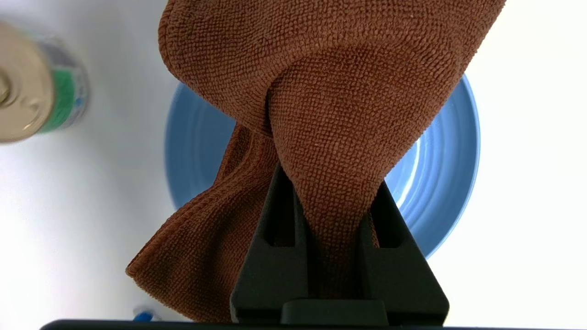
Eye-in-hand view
Q1. Which one is more in the foreground, the spot at (x=4, y=125) or the spot at (x=395, y=71)?
A1. the spot at (x=395, y=71)

Q2. Given 0.3 metres, is the spot at (x=466, y=198) nearer the camera than that?
A2. yes

Q3. how far apart the spot at (x=538, y=148) and the spot at (x=4, y=125)
A3. 0.365 metres

Q4. Give the 3D distance separating the spot at (x=358, y=64) and the spot at (x=466, y=198).
A4. 0.180 metres

Q5. What depth does the camera see the spot at (x=358, y=64) at?
A5. 0.065 metres

Q6. camera to the spot at (x=414, y=149) distance pls
A6. 0.220 metres

Q7. does the spot at (x=538, y=148) sit further than 0.5 metres away from the lens
A7. no

